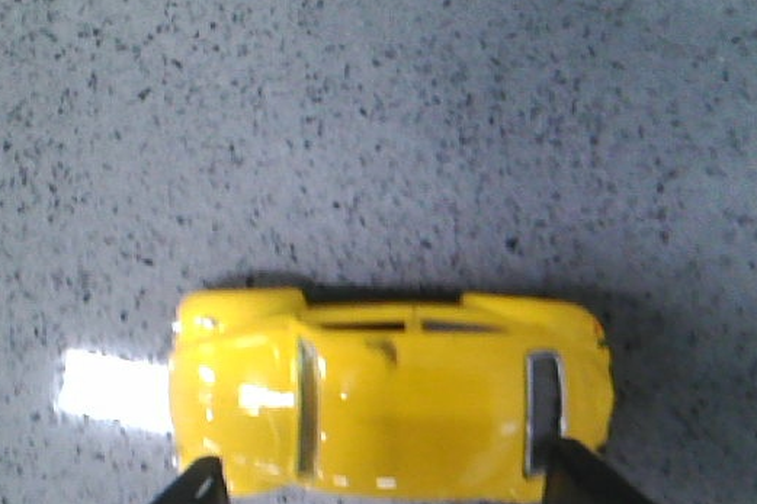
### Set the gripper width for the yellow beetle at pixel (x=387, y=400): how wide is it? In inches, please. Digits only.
1.6

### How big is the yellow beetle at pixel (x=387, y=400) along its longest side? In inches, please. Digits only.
3.8

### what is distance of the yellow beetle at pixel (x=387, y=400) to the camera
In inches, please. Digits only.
5.7

